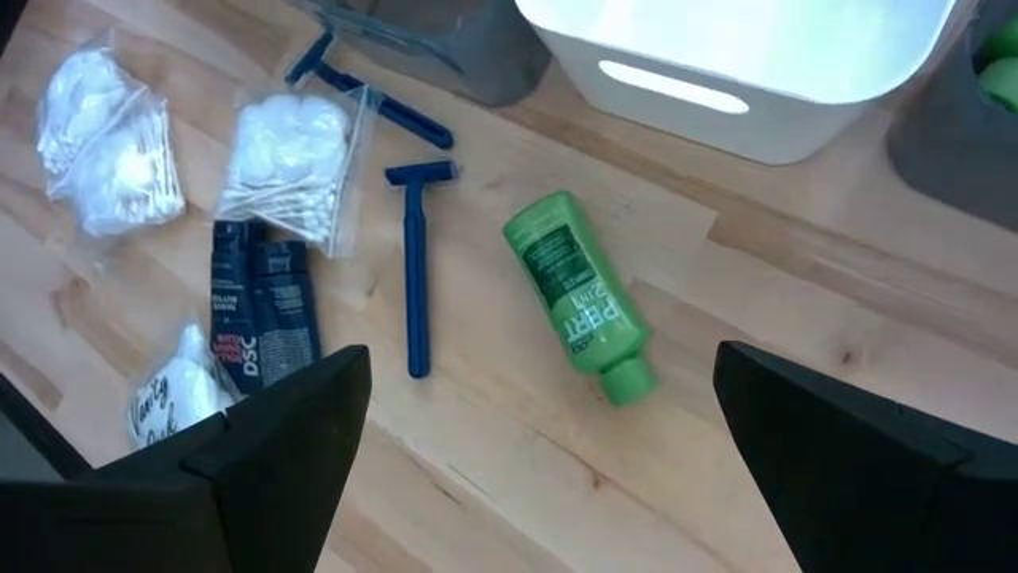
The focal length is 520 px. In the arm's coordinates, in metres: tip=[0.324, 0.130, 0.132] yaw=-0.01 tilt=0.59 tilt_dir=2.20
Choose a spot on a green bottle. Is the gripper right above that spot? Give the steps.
Green bottle: pixel (595, 317)
Spot straight below the gripper: (636, 354)
Gap right in the picture ≈ -0.016 m
Gap up in the picture ≈ 0.016 m
Picture right, in the arm's axes = (cos(yaw), sin(yaw)) = (cos(-0.01), sin(-0.01)) = (1.000, -0.010)
Picture up, in the arm's axes = (-sin(yaw), cos(yaw)) = (0.010, 1.000)
Move = gap right × picture right + gap up × picture up = -0.016 × (1.000, -0.010) + 0.016 × (0.010, 1.000) = (-0.016, 0.016) m
Target = tip + move = (0.324, 0.130) + (-0.016, 0.016) = (0.308, 0.146) m
Length of the move = √((-0.016)² + 0.016²) = 0.023 m
Lined up (within 0.02 m)? 0.023 ≥ 0.02, so no
